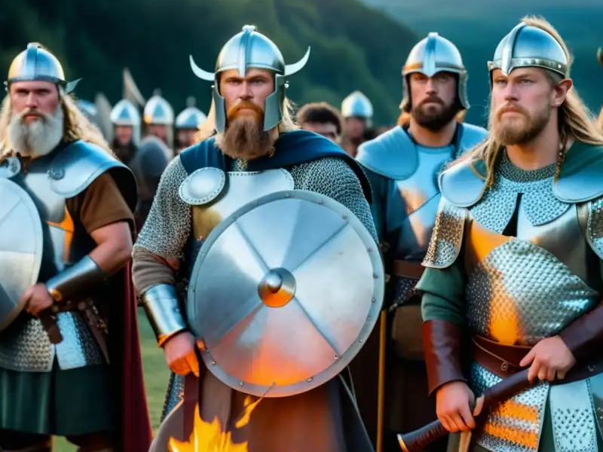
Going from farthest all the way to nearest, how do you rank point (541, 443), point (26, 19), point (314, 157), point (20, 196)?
point (26, 19), point (20, 196), point (314, 157), point (541, 443)

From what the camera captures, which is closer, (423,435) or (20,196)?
(423,435)

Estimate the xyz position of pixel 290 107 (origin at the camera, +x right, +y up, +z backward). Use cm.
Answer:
(-4, 41, -397)

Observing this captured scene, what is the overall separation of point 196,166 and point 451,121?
1.53 metres

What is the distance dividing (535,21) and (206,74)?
115 cm

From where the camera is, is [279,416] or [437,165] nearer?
[279,416]

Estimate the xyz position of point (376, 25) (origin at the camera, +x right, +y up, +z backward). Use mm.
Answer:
(1636, 4364, -25183)

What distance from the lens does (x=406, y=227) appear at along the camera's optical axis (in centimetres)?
456

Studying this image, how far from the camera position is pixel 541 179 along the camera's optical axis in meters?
3.07

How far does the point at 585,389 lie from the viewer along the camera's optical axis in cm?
294

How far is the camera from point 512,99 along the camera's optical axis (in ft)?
9.99

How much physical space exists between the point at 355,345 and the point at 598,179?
2.74ft

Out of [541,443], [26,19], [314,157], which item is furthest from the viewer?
[26,19]

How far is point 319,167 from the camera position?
3.57 m

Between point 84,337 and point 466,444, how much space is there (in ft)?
5.75

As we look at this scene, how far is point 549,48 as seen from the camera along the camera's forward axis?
3.04 m

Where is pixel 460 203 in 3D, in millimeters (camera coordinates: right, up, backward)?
(440, 64, -3176)

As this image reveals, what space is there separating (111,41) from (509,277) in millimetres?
25542

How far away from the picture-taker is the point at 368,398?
4883mm

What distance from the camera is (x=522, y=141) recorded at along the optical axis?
3.06 metres

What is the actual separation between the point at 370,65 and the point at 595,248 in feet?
77.4

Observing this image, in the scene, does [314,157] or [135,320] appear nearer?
[314,157]

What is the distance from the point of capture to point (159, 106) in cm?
1522
